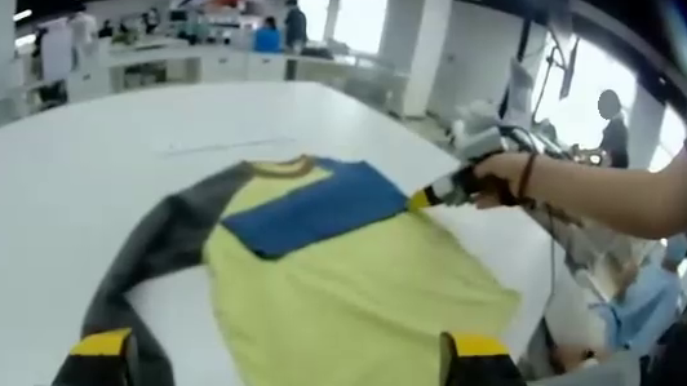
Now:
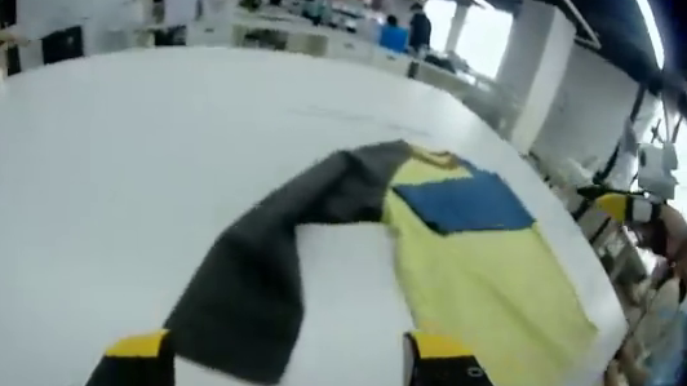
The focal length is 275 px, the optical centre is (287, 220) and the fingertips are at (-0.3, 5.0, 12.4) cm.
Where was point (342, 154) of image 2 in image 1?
[168, 200]
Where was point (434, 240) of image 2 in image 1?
[264, 268]
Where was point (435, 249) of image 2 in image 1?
[265, 278]
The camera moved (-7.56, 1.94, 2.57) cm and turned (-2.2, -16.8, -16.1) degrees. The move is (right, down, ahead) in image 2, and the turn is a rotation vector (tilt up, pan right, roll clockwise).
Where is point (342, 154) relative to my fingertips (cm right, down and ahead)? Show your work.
Match in image 1: (168, 200)
Lens distortion: too large to triangulate
Estimated depth ≈ 33.8 cm
Right of the camera ≈ 7.1 cm
Down from the camera ≈ -8.4 cm
From the fingertips = (right, down, depth) - fingertips = (7.1, -8.4, 33.8) - (-0.3, 5.0, 12.4) = (7.4, -13.4, 21.4) cm
Between the fingers? no
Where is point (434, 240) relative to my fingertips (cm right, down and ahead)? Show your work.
Match in image 1: (264, 268)
Lens distortion: too large to triangulate
Estimated depth ≈ 26.7 cm
Right of the camera ≈ 15.9 cm
Down from the camera ≈ 2.2 cm
From the fingertips = (right, down, depth) - fingertips = (15.9, 2.2, 26.7) - (-0.3, 5.0, 12.4) = (16.2, -2.8, 14.3) cm
Between the fingers? no
